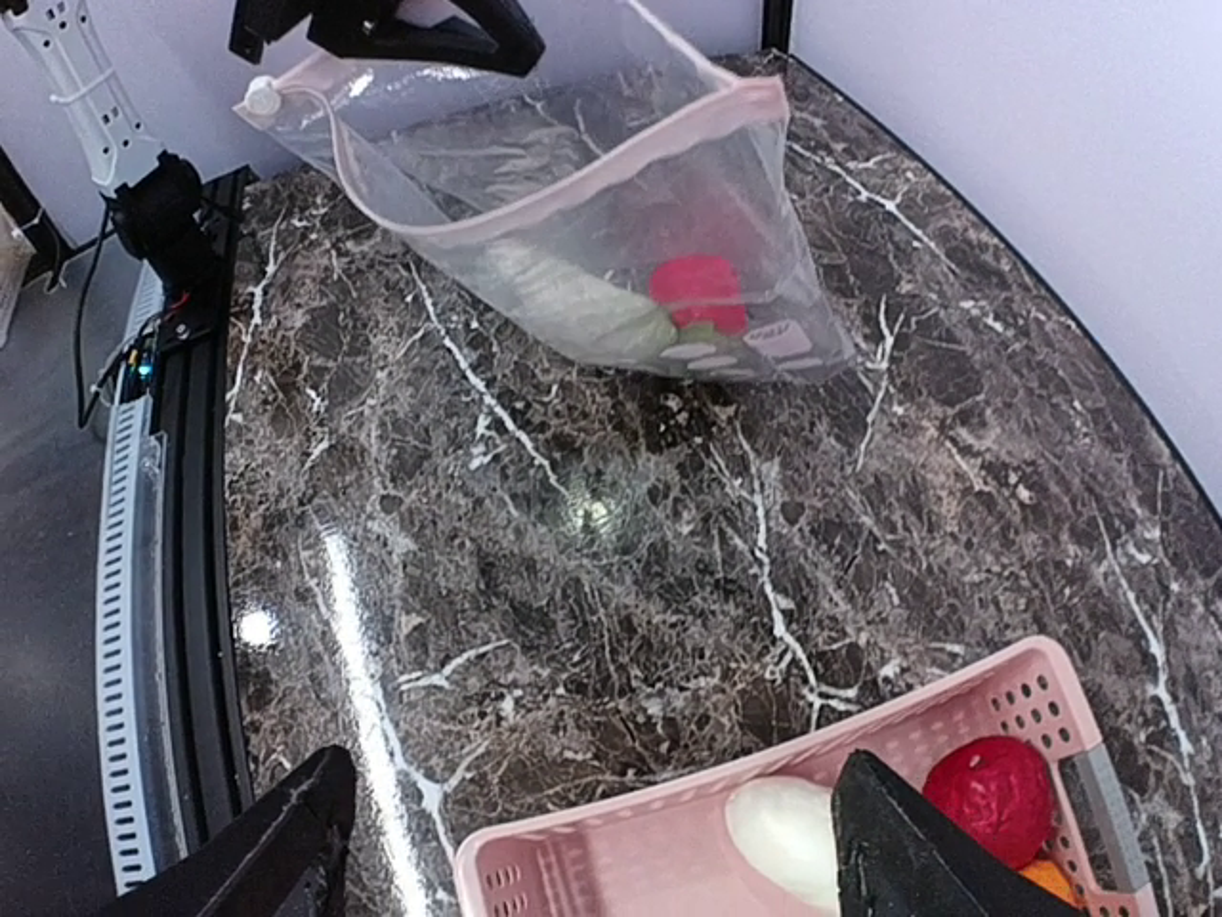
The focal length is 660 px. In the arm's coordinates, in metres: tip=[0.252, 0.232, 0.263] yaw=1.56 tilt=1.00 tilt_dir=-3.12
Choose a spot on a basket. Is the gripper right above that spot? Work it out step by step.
Basket: pixel (652, 851)
Going straight down, the gripper lands at: (622, 812)
Offset right in the image ≈ 0.013 m
Offset up in the image ≈ -0.020 m
Image right, in the arm's axes = (cos(yaw), sin(yaw)) = (cos(1.56), sin(1.56)) = (0.011, 1.000)
Image up, in the arm's axes = (-sin(yaw), cos(yaw)) = (-1.000, 0.011)
Move = offset right × image right + offset up × image up = 0.013 × (0.011, 1.000) + (-0.020) × (-1.000, 0.011) = (0.020, 0.013) m
Target = tip + move = (0.252, 0.232) + (0.020, 0.013) = (0.272, 0.245) m
Distance to move = √(0.020² + 0.013²) = 0.024 m
Lined up (within 0.02 m)? 0.024 ≥ 0.02, so no
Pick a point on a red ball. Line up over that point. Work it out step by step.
Red ball: pixel (990, 784)
Going straight down, the gripper lands at: (622, 812)
Offset right in the image ≈ 0.171 m
Offset up in the image ≈ -0.006 m (as if seen from straight overhead; perspective puts the point's pixel above the landing spot)
Image right, in the arm's axes = (cos(yaw), sin(yaw)) = (cos(1.56), sin(1.56)) = (0.011, 1.000)
Image up, in the arm's axes = (-sin(yaw), cos(yaw)) = (-1.000, 0.011)
Move = offset right × image right + offset up × image up = 0.171 × (0.011, 1.000) + (-0.006) × (-1.000, 0.011) = (0.008, 0.171) m
Target = tip + move = (0.252, 0.232) + (0.008, 0.171) = (0.260, 0.403) m
Distance to move = √(0.008² + 0.171²) = 0.171 m
Lined up already (within 0.02 m)? 0.171 ≥ 0.02, so no
